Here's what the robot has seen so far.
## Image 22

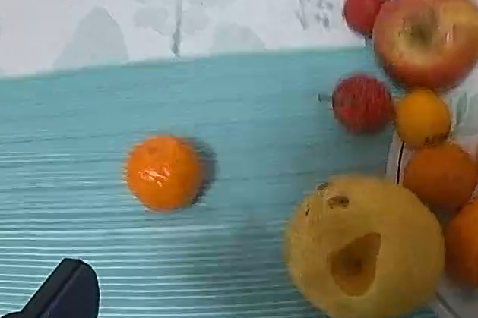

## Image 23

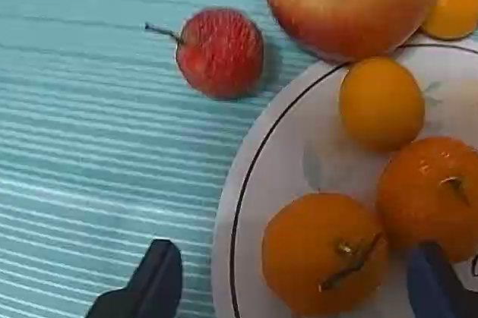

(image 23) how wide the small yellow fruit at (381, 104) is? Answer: roughly 1.3 inches
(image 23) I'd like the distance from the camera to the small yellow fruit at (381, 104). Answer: roughly 6.3 inches
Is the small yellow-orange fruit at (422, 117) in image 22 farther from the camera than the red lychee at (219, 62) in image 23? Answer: yes
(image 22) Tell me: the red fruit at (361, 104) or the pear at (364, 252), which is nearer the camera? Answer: the pear
